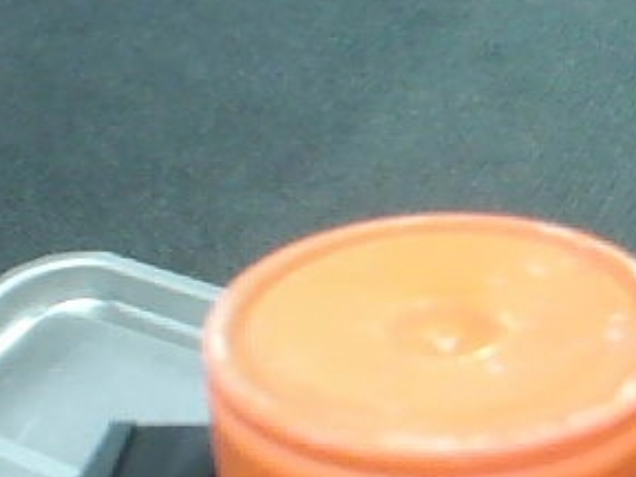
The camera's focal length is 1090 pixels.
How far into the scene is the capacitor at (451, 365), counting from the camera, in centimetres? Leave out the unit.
8.6
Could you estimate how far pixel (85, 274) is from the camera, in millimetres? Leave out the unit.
232
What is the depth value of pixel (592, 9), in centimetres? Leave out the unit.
33.8
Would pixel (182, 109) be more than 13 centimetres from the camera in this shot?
Yes
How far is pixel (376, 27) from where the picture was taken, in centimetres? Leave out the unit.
33.8
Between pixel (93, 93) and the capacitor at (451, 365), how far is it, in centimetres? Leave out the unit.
24.4
